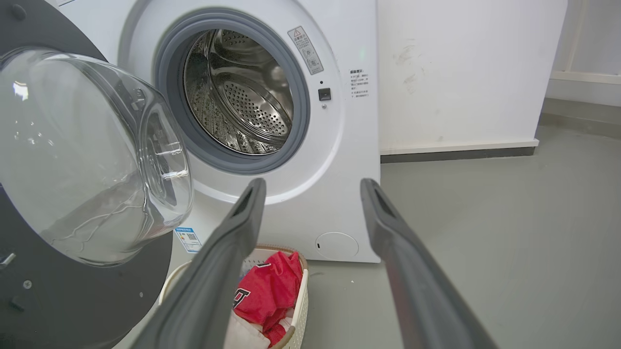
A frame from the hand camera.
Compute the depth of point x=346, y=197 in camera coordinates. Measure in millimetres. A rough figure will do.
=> roughly 541mm
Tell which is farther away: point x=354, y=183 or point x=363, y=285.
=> point x=363, y=285
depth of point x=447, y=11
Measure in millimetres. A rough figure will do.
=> roughly 799mm
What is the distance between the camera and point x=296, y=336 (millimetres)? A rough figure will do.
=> roughly 429mm
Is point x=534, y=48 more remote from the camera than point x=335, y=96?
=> yes
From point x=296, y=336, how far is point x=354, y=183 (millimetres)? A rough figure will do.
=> roughly 313mm
